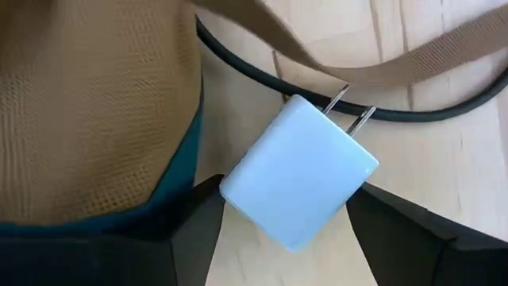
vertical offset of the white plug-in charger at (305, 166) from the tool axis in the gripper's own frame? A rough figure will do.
21mm up
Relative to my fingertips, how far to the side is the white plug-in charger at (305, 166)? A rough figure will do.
6mm to the right
